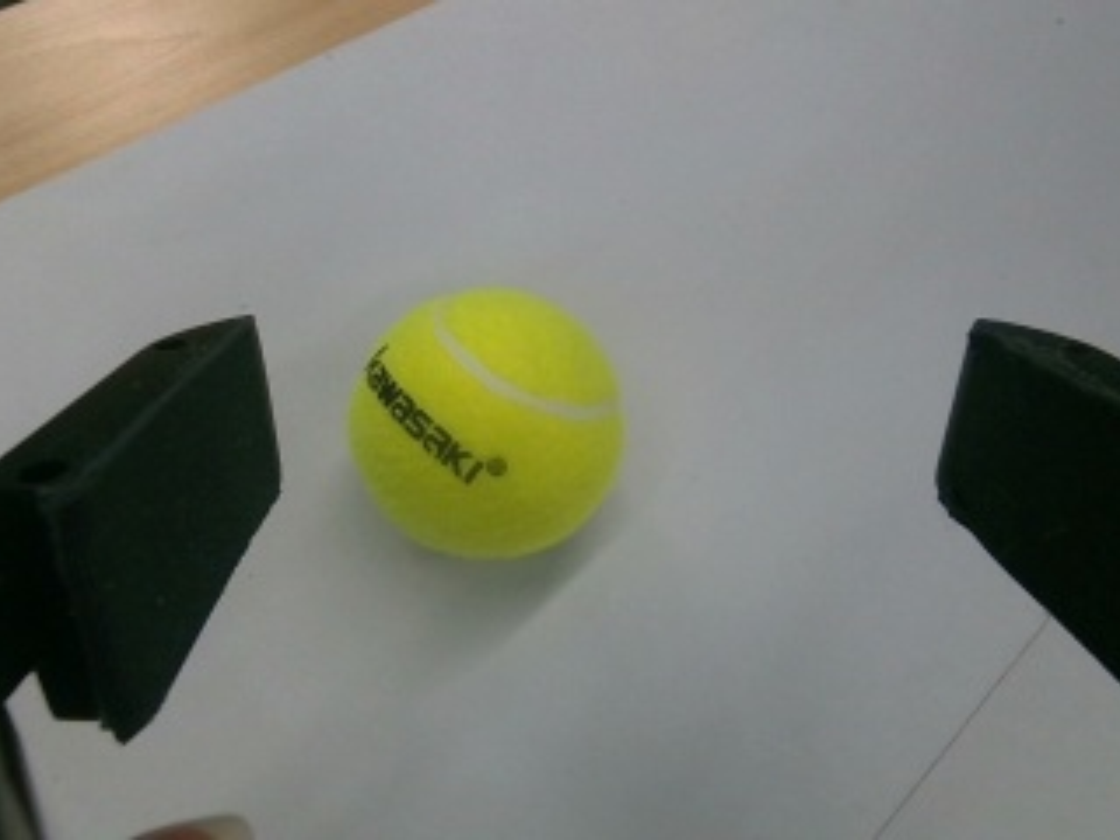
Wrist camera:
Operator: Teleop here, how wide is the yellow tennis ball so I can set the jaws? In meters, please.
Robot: 0.061
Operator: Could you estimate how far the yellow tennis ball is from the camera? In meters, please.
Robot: 0.158
